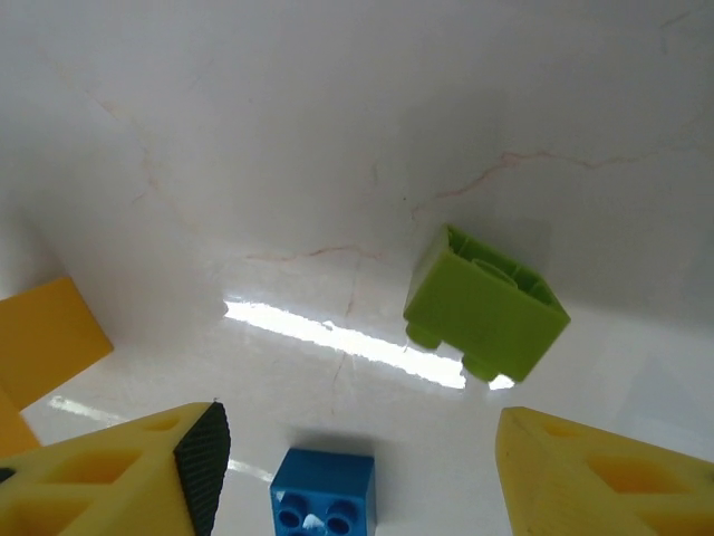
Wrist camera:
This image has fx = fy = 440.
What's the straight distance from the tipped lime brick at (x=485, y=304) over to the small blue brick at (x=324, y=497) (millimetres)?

85

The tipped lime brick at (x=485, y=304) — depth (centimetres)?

9.5

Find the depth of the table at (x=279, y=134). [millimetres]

126

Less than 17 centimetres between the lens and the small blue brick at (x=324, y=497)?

Yes.

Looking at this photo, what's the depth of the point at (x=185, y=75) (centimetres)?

12.6

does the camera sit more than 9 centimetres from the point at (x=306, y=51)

Yes.

